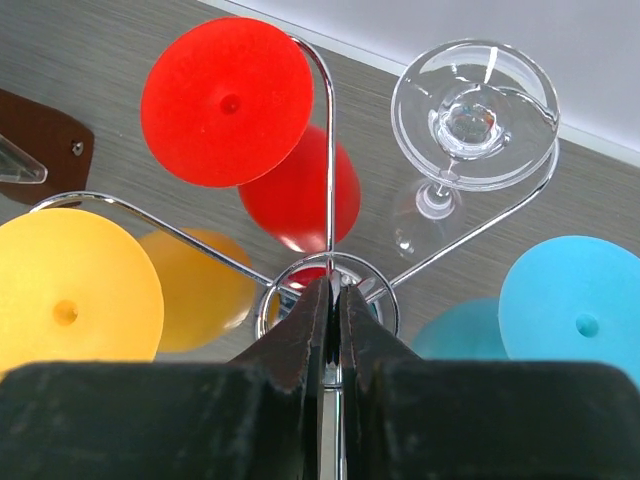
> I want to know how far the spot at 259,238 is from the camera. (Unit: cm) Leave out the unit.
54.9
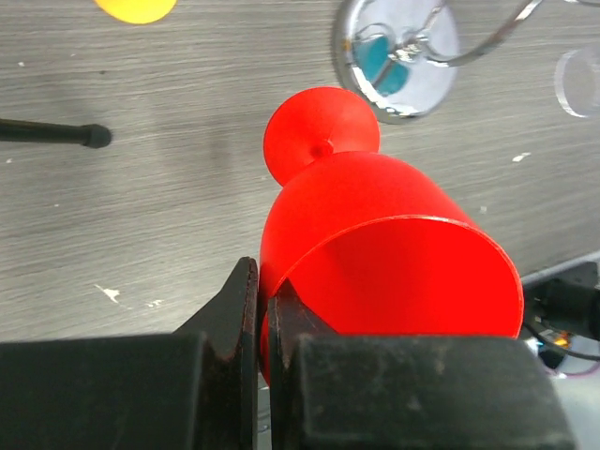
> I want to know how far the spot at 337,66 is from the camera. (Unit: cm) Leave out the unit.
40.1
